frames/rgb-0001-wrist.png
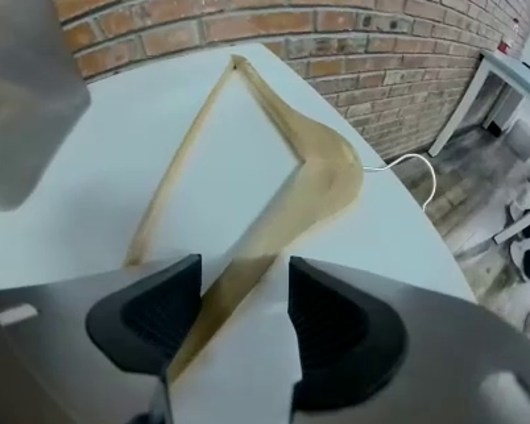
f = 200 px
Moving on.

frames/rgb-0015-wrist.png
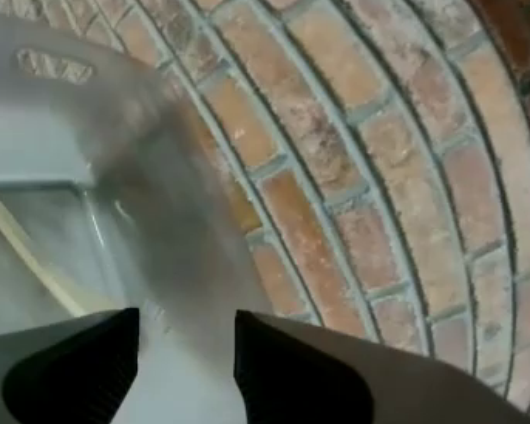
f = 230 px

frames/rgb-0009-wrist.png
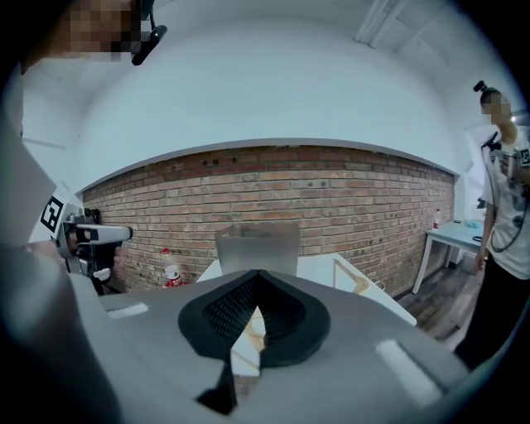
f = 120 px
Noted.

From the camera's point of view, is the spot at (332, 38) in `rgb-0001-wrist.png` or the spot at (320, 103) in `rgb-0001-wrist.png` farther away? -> The spot at (332, 38) in `rgb-0001-wrist.png`.
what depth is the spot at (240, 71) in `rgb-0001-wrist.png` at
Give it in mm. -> 235 millimetres.
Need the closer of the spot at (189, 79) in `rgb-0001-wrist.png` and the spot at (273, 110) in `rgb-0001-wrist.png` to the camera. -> The spot at (273, 110) in `rgb-0001-wrist.png`.
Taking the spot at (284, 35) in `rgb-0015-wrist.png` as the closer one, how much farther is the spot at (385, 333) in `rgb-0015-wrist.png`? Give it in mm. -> 70 millimetres.
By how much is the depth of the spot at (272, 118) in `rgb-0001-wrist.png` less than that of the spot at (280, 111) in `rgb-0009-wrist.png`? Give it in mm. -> 368 millimetres.
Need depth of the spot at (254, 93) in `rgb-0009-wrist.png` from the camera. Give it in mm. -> 548 millimetres.
